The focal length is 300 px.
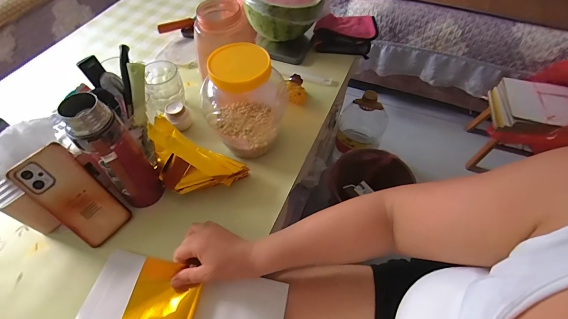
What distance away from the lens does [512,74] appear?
1040mm

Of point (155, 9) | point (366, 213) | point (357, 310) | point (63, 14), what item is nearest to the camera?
point (366, 213)

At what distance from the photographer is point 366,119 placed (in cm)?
102.0

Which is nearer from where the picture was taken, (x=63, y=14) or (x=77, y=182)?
(x=77, y=182)

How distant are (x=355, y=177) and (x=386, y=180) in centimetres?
9.6

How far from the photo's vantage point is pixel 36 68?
2.508 feet

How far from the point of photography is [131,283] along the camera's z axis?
17.86 inches

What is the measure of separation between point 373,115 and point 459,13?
44.1 centimetres

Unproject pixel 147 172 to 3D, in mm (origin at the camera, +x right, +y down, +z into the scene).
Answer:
(-225, 21, 490)

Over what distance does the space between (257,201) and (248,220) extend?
3.8 centimetres

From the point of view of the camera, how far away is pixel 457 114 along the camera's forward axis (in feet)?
4.135

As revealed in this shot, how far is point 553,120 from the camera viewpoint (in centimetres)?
88.0

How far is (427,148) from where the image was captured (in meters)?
1.309

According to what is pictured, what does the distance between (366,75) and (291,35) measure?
2.145 ft

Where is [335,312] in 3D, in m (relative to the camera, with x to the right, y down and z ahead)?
(0.077, 0.227, 0.440)

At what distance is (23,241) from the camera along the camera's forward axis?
48.5 cm

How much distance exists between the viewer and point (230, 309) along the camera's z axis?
410mm

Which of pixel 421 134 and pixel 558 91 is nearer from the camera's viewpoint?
pixel 558 91

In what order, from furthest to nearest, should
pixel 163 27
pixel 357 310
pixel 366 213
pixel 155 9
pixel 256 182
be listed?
pixel 155 9
pixel 163 27
pixel 256 182
pixel 357 310
pixel 366 213

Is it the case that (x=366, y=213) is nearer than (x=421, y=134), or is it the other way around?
(x=366, y=213)

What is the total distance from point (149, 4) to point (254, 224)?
811mm

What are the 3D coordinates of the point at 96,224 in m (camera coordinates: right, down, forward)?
(-0.299, 0.104, 0.474)

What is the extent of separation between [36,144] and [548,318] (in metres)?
0.638
